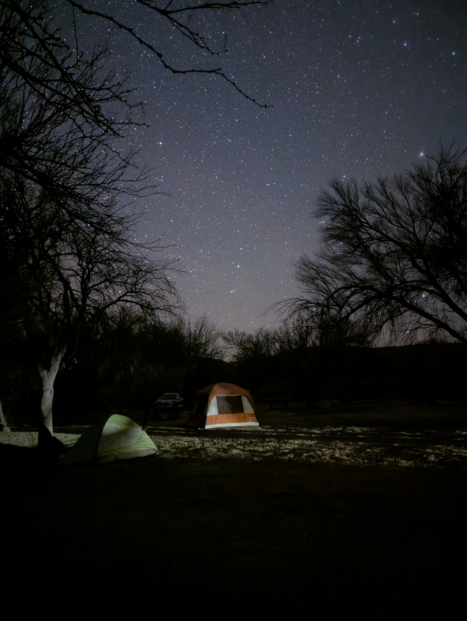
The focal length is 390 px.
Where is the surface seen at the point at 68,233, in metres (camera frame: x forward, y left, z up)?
(4.26, 1.80, 0.83)

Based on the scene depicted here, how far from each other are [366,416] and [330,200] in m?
14.9

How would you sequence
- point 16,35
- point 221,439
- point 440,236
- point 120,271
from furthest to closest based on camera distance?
point 221,439 > point 440,236 > point 120,271 > point 16,35

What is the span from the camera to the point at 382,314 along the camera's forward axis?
8559mm

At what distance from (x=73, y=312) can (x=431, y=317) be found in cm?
1047

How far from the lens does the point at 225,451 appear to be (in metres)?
9.96

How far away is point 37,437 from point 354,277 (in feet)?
39.2

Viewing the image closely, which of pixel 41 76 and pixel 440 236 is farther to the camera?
pixel 440 236

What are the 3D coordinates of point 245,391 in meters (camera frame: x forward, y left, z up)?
(18.07, -0.57, -3.74)

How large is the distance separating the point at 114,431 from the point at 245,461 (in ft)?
10.4

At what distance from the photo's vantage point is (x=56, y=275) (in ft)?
24.3

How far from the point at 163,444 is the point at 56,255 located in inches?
345

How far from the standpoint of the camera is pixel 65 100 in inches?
133

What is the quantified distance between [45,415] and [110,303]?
5730 mm

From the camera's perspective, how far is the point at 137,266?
19.4 feet

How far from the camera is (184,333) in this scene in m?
38.2

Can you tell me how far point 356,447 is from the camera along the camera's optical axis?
10.0m

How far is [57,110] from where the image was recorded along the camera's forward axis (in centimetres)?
345

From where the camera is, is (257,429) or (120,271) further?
(257,429)

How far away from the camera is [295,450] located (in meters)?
9.76

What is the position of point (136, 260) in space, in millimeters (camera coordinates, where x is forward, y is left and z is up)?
(5826, 1448, 736)

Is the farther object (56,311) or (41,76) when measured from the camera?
(56,311)

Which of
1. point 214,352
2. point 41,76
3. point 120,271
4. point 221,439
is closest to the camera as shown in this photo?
point 41,76
